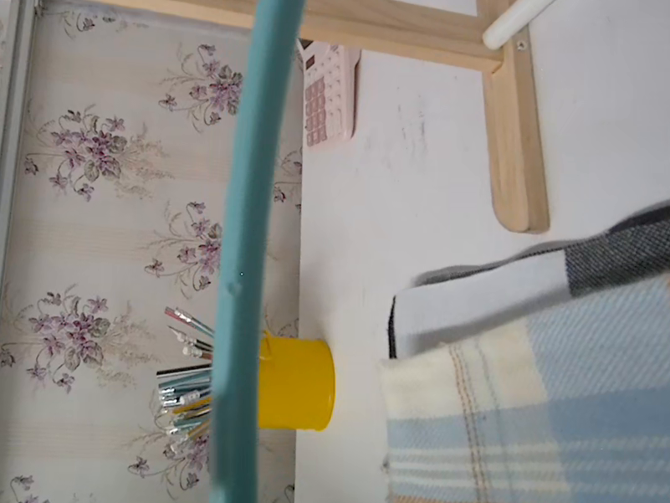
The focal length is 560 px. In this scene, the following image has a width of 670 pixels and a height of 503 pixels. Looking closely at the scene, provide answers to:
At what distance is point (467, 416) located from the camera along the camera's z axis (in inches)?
13.55

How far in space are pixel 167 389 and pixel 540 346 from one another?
16.76 inches

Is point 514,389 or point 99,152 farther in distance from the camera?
point 99,152

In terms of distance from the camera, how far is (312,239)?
68.5 cm

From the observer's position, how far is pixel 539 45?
1.171 ft

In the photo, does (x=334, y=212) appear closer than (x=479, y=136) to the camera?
No

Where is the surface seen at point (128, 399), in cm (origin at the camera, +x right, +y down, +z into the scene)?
(-26.2, 17.4, 67.8)

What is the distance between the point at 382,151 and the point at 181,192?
323mm

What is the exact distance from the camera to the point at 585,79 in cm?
32.5

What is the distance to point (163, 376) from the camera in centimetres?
61.8

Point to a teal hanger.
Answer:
[253,211]

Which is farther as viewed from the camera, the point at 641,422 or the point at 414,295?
the point at 414,295

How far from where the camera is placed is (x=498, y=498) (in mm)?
318

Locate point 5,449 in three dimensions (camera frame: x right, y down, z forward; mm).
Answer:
(-393, 221, 614)

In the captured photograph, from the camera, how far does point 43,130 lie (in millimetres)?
675

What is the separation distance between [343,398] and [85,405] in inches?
12.79

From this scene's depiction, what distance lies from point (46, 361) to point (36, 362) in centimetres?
1.2

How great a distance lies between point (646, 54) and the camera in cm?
29.2
